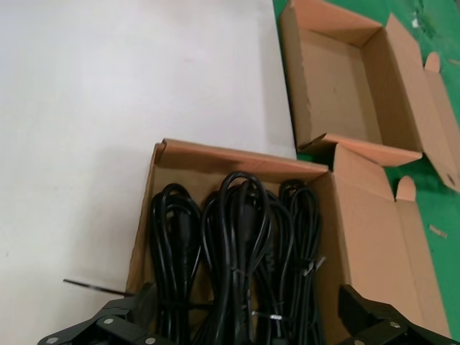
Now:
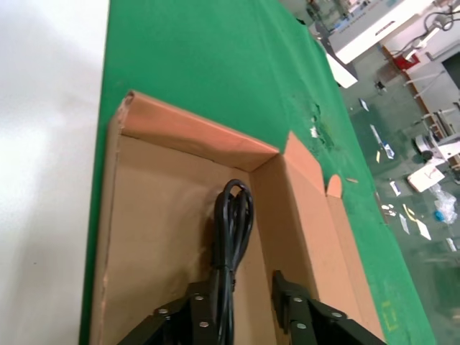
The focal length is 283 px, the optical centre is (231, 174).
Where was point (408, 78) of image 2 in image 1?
out of view
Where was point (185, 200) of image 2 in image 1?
[322, 58]
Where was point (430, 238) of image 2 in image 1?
out of view
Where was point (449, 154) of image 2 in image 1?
out of view
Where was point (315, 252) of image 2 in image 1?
[408, 86]
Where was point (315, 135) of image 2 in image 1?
[416, 25]
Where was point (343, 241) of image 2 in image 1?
[438, 101]
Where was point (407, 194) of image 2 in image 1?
out of view
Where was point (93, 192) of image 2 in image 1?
[280, 48]
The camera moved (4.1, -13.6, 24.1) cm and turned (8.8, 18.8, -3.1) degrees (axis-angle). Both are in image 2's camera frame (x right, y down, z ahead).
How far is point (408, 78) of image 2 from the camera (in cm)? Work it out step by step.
In image 1: out of view, so can't triangulate
Estimated depth ≈ 707.1 cm
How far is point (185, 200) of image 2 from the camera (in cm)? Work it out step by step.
In image 1: (322, 58)
Lens distortion: small
Corrected for the turn = (322, 58) rotated by (-8.8, -18.8, 3.1) degrees = (229, 113)
Disparity in y = 113 - 200 = -87 px
Pixels from centre = 113 - 174 = -61 px
Depth = (focal length * move down - pixels from centre * move ahead) / disparity = (283 * (-13.6) - (-61) * 24.1) / (-87) = (-3848.8 - (-1470.1)) / (-87) = -2378.7 / (-87) = 27.3 cm
